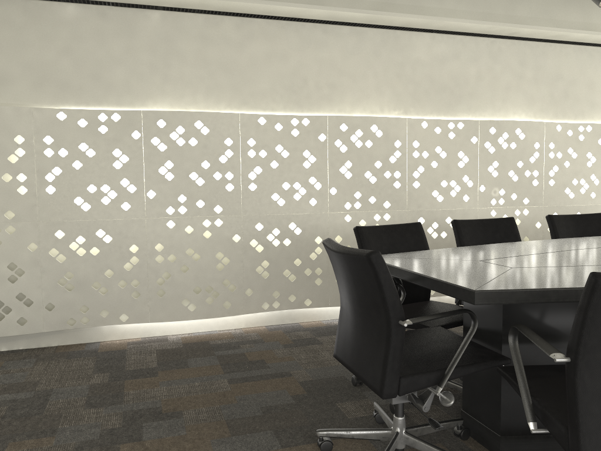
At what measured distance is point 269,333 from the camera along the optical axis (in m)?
3.35

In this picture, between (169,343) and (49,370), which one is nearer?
(49,370)

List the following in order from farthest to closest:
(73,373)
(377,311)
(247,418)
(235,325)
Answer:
(235,325) → (73,373) → (247,418) → (377,311)

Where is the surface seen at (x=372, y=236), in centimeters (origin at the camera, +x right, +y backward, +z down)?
(34, -243, 5)

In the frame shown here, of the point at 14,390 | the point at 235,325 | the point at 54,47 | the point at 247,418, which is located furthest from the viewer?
the point at 235,325

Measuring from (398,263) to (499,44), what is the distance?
9.05 feet

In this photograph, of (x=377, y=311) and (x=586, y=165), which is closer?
(x=377, y=311)

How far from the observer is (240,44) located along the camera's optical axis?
334 cm

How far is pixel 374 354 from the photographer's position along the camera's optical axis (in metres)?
1.61

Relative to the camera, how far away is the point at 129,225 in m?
3.15

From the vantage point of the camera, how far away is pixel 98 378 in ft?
8.51

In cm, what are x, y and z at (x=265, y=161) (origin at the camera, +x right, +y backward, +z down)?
(-23, -338, -42)

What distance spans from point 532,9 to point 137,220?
3304 millimetres

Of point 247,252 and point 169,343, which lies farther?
point 247,252

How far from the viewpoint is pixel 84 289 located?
123 inches

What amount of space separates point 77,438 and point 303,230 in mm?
1898

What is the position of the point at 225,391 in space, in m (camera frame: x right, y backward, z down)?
(-0.35, -2.41, 0.77)

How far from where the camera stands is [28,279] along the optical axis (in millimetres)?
3016

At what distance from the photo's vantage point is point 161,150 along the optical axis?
3.25 metres

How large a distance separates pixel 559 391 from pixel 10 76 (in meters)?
3.11

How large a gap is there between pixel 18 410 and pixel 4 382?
403mm

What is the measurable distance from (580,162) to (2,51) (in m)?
4.13

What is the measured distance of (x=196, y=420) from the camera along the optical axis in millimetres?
2124
